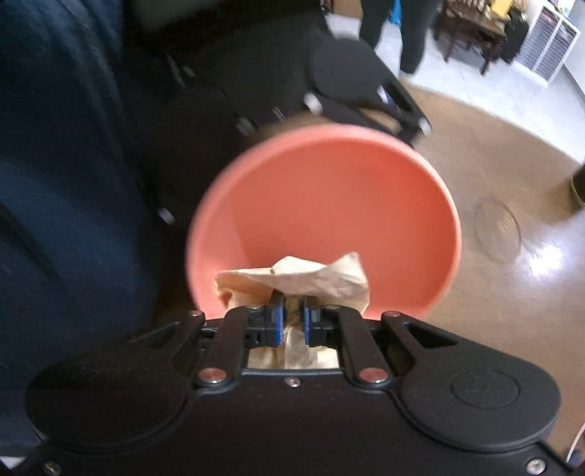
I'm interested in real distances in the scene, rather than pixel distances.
Measure the spot at pixel 350,21 to the spot at pixel 500,106, straight line. No need to be exact. 1.3m
Compared to the spot at pixel 245,385, how much farther from the lens is the spot at pixel 500,106? No need to be exact. 1.3m
I want the depth gap: how far behind the spot at pixel 501,315 is the spot at pixel 440,60? No need to be exact. 1.3m
What's the z-distance of the spot at pixel 350,21 from the camera? No need to be exact. 1.7m
What's the depth of the spot at pixel 503,265 in this frame? No need to be exact. 0.2m
Along the viewing direction, how far away is the spot at pixel 449,78? No need to be exact. 1.4m
